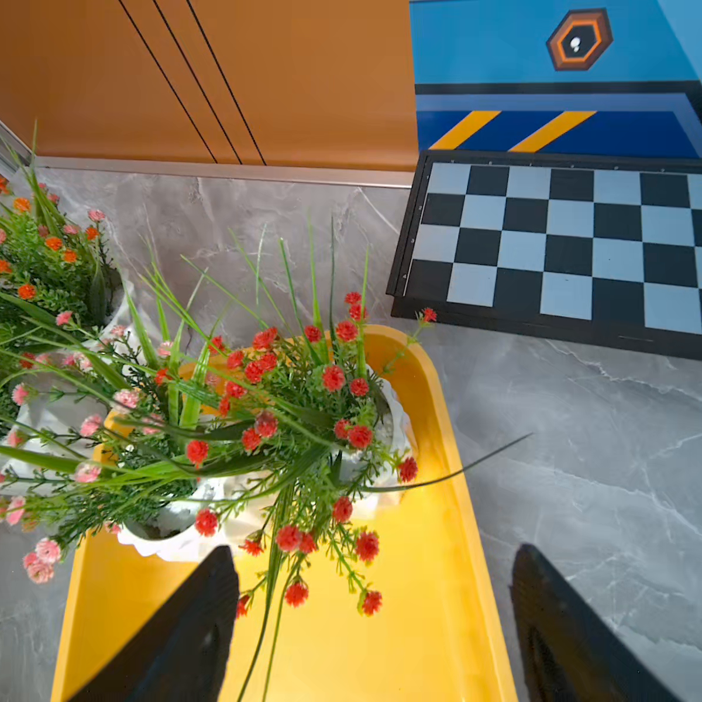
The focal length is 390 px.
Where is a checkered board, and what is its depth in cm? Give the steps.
Location: (660, 257)
Edge pixels: (619, 345), (645, 160)
Size in the image = sqrt((645 - 619)^2 + (345 - 160)^2) = 187 px
Actual size ≈ 15.9 cm
Distance = focal length * actual size / size in the image = 390 * 15.9 / 187 = 33.2 cm
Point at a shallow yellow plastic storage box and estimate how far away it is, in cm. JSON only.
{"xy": [426, 649], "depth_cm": 25.7}
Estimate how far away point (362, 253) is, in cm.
40.0
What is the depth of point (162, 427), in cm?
18.3
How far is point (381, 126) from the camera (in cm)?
42.0
